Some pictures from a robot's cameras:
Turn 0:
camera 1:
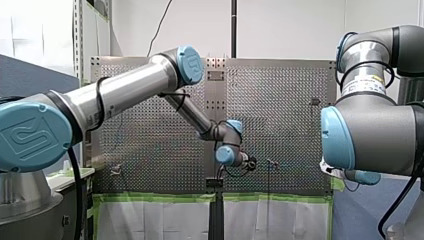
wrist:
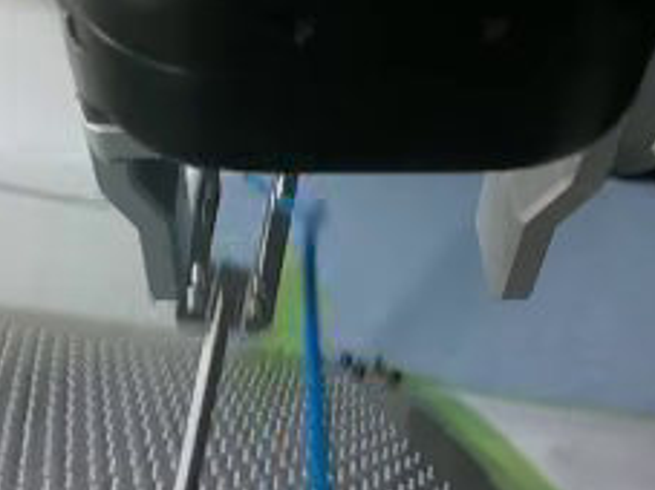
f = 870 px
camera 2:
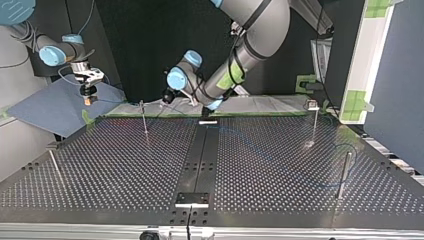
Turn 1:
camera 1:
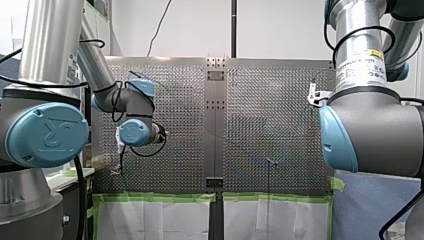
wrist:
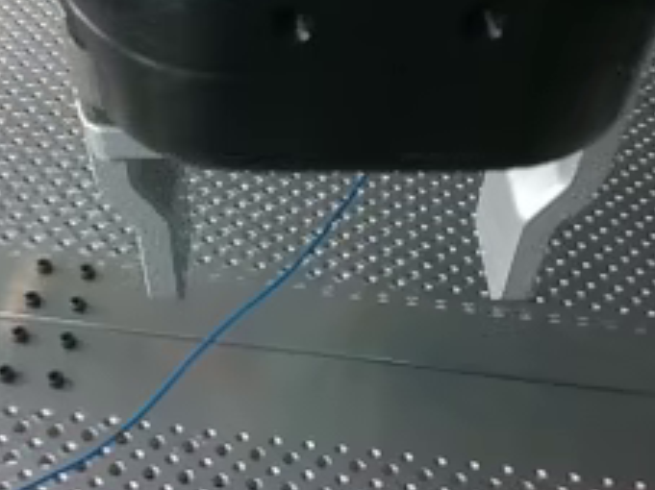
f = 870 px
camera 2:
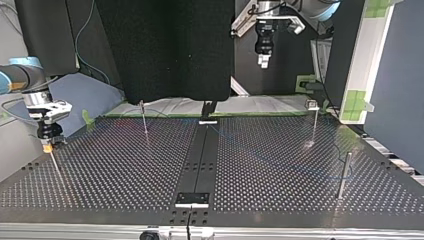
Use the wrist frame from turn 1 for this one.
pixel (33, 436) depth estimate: 505 mm
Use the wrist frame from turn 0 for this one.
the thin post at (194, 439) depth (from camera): 273 mm
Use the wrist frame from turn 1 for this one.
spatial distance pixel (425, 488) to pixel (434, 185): 270 mm
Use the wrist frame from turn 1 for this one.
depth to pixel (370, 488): 515 mm
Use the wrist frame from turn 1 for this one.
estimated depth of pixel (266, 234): 645 mm
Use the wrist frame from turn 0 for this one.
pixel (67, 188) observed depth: 1066 mm
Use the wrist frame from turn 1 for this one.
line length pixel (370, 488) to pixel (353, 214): 229 mm
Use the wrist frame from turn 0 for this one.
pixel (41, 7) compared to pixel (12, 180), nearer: Pixel (12, 180)
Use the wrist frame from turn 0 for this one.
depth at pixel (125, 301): 1062 mm
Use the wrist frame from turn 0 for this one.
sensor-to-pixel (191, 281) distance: 260 mm
